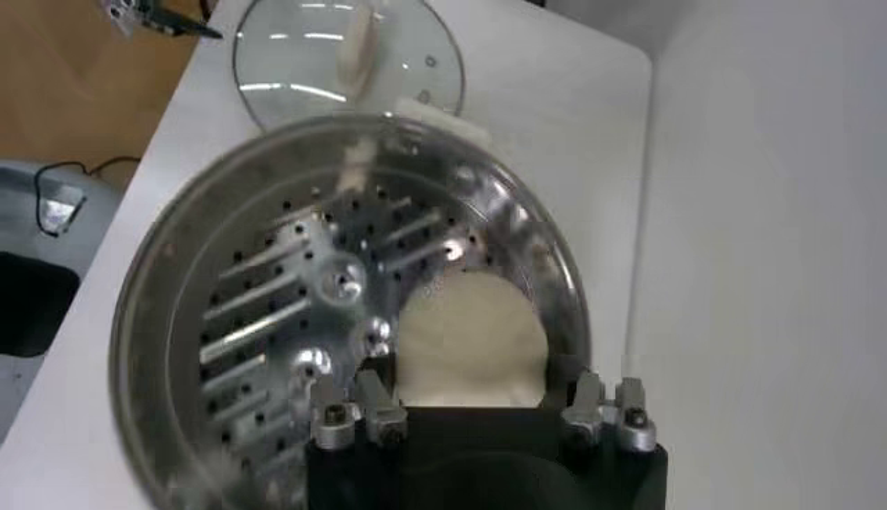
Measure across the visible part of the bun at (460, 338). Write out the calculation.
True size ≈ 7.3 cm
Edge pixels: (399, 338), (546, 338)
Apparent size = 546 - 399 = 147 px
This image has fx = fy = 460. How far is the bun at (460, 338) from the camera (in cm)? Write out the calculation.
Distance from the camera = focal length × true size / apparent size = 460 × 7.3 / 147 = 22.8 cm
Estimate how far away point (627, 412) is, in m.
0.155
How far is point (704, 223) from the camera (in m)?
0.506
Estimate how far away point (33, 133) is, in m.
1.164
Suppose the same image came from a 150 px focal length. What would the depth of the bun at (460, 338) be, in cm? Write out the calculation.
Distance from the camera = focal length × true size / apparent size = 150 × 7.3 / 147 = 7.4 cm
